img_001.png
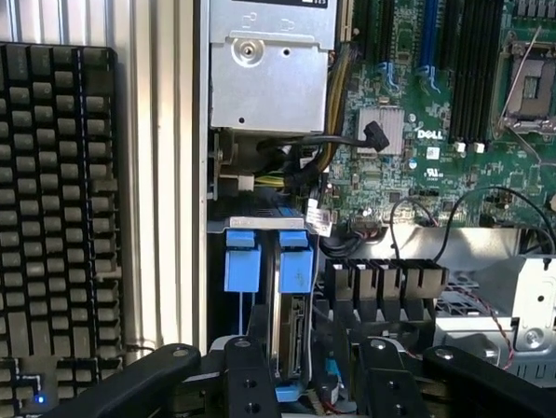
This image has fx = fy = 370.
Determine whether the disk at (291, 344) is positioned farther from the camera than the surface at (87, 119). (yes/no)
No

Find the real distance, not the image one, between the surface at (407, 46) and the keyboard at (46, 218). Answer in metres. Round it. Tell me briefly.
Best guess: 0.37 meters.

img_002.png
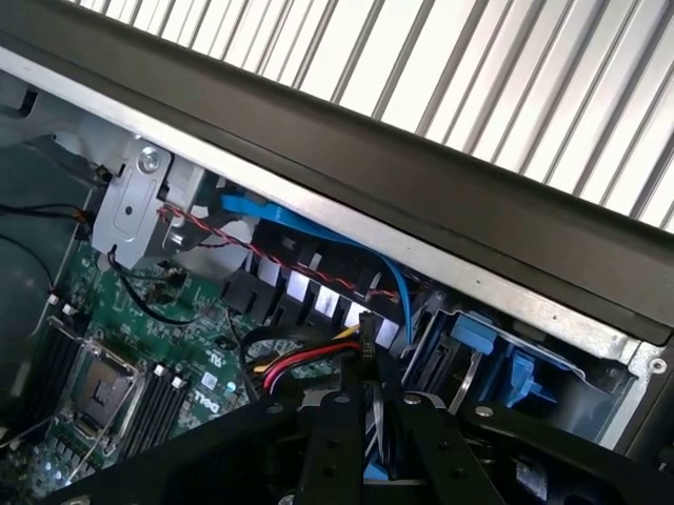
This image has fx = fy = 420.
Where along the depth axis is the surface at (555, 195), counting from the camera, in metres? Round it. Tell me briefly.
It's about 0.15 meters away.

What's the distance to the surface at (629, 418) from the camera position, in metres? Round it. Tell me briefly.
It's about 0.14 meters away.

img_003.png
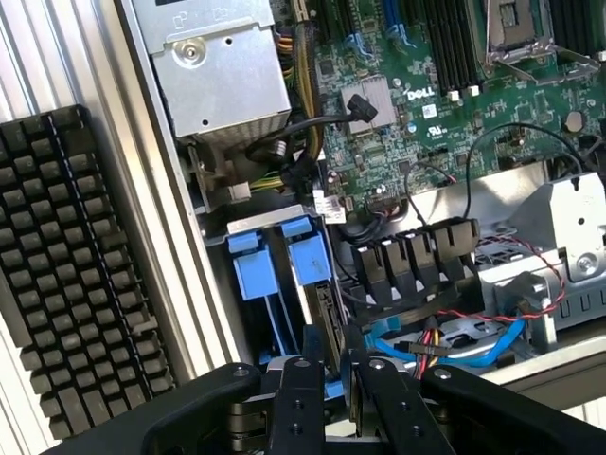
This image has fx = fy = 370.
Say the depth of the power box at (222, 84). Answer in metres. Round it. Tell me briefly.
About 0.19 meters from the camera.

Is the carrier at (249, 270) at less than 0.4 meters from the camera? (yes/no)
Yes

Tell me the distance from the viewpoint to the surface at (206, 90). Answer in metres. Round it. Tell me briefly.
I'd say 0.19 meters.

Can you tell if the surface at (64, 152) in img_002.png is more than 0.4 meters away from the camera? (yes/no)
No

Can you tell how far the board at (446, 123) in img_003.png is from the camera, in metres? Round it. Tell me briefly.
Estimated at 0.36 meters.

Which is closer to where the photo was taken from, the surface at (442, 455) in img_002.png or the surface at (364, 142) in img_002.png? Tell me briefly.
The nearer one is the surface at (442, 455) in img_002.png.

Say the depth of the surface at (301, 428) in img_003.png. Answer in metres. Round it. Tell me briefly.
Its depth is about 0.08 meters.

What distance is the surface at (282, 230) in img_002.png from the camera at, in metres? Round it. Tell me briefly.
Looks like 0.25 meters.

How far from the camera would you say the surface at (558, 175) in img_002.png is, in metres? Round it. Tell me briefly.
It's roughly 0.30 meters from the lens.

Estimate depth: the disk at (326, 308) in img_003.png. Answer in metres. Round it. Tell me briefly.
The disk at (326, 308) in img_003.png sits about 0.23 meters away.

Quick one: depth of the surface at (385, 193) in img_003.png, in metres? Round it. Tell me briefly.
Estimated at 0.36 meters.

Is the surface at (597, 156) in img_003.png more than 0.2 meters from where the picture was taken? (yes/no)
Yes

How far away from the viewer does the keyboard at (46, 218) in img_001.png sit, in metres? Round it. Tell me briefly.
I'd say 0.32 meters.

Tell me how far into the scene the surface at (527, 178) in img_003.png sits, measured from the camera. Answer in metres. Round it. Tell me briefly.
Approximately 0.39 meters.

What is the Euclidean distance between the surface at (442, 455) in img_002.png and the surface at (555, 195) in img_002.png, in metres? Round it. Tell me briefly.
Somewhere around 0.11 meters.

